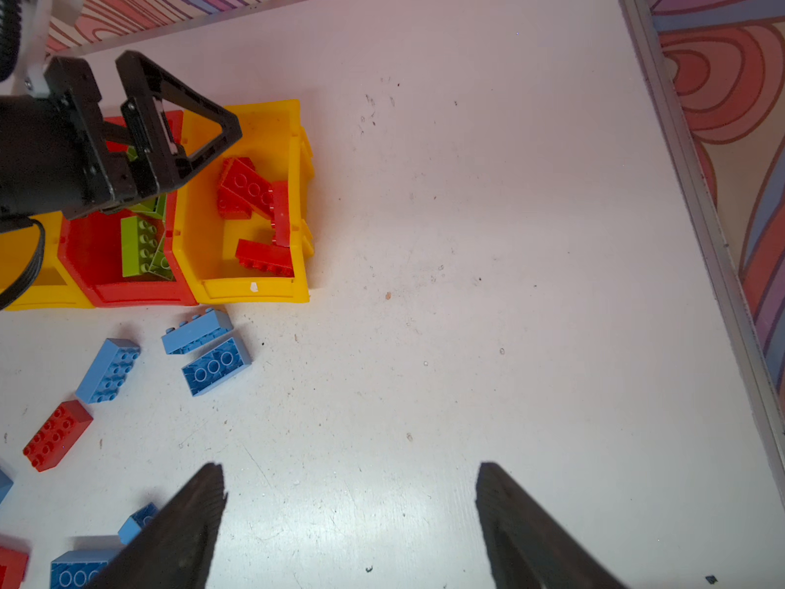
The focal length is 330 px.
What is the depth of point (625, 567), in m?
0.30
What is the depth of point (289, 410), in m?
0.35
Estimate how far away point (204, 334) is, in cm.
34.3
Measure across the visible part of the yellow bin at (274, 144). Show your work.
Actual size ≈ 12.4 cm
Opposite edges: (176, 201), (305, 201)
Apparent size = 305 - 176 = 129 px
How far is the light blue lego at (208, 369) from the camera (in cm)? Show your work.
Actual size ≈ 7.3 cm
Opposite edges: (187, 383), (245, 347)
Apparent size = √((245 - 187)² + (383 - 347)²) = 68 px
Depth = focal length · actual size / apparent size = 330 · 7.3 / 68 = 35.4 cm
